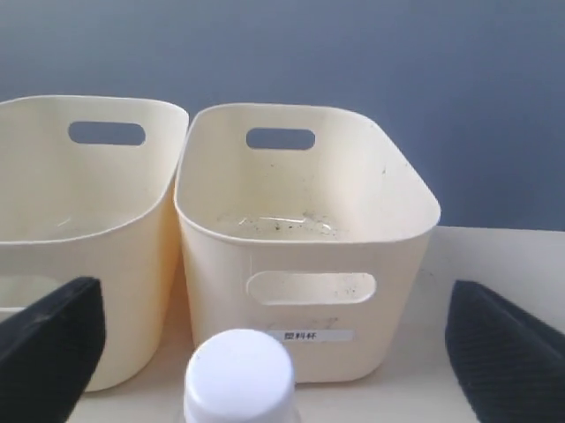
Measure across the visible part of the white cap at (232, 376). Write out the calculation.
Actual span ≈ 3.8 cm
Endpoints: (185, 376), (293, 376)
Apparent span = 293 - 185 = 108 px
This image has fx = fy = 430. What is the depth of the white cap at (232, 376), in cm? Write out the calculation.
Distance = focal length × actual span / apparent span = 430 × 3.8 / 108 = 15.1 cm
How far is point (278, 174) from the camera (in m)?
0.490
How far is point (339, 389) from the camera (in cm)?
32.4
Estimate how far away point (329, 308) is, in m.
0.277
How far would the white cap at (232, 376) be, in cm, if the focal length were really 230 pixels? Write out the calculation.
Distance = focal length × actual span / apparent span = 230 × 3.8 / 108 = 8.1 cm
